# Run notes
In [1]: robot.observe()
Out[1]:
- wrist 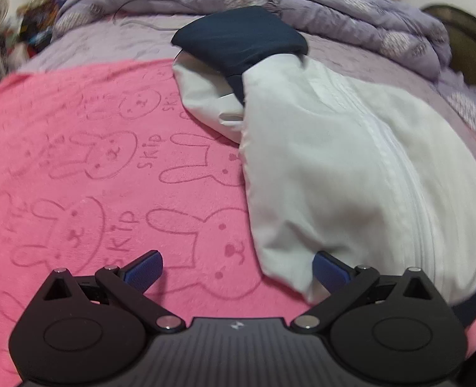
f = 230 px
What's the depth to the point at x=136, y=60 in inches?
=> 15.8
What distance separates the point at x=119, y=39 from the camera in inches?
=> 19.4
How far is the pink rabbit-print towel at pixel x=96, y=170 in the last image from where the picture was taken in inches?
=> 8.3
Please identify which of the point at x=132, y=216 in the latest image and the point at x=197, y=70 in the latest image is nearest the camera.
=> point at x=132, y=216 in the latest image
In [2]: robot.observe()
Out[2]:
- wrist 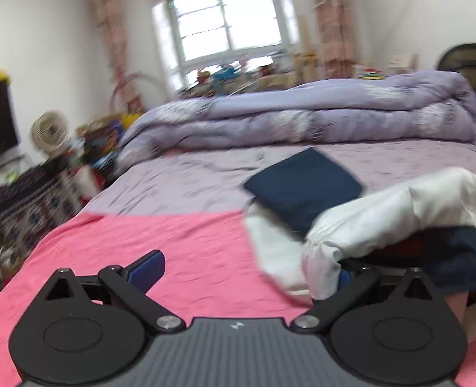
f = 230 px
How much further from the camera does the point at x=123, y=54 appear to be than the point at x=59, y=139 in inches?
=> 32.4
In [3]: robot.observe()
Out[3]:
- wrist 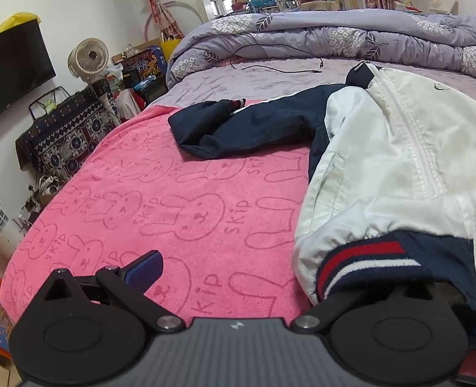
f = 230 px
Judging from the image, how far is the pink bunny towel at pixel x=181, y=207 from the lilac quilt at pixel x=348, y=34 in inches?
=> 35.8
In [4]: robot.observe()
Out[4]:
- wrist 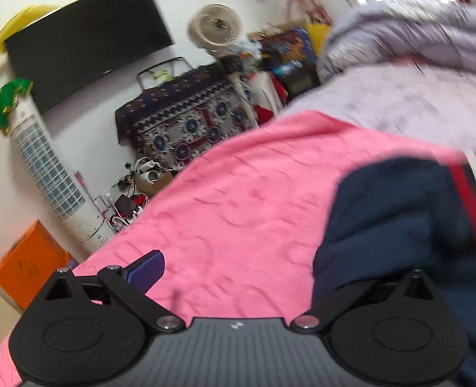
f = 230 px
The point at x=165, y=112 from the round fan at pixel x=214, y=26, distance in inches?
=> 19.8
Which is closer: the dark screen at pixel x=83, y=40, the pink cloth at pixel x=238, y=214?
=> pink cloth
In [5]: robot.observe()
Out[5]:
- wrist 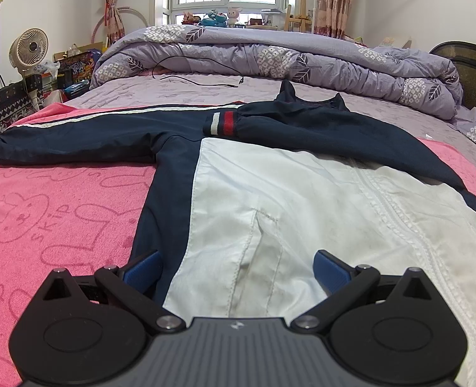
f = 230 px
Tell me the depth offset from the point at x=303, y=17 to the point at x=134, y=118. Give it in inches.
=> -56.4
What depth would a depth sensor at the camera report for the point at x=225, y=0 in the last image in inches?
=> 87.4
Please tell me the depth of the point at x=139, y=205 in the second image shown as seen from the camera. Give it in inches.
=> 25.3
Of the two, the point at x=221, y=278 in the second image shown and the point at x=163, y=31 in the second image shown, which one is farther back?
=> point at x=163, y=31 in the second image shown
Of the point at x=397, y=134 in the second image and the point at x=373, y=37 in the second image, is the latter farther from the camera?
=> Yes
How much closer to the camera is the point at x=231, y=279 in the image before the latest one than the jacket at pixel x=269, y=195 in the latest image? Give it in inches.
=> 1.4
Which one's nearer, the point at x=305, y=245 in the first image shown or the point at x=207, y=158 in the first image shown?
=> point at x=305, y=245 in the first image shown
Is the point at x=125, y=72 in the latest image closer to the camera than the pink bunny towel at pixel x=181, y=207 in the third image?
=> No
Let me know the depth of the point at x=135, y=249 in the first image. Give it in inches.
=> 6.5
